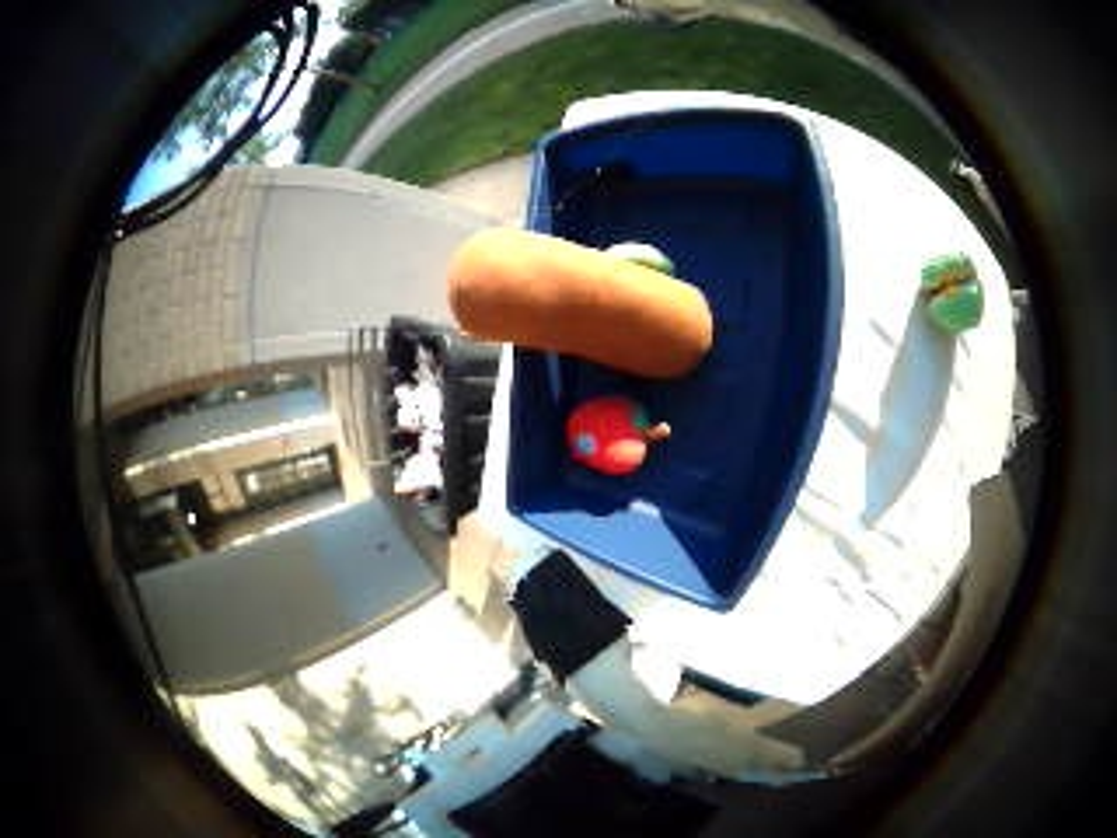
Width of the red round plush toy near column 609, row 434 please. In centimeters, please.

7.9

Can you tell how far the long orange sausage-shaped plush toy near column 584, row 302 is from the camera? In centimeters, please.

14.9

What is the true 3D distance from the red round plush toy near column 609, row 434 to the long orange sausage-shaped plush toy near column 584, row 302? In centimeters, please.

11.6

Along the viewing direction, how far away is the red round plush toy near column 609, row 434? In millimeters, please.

224

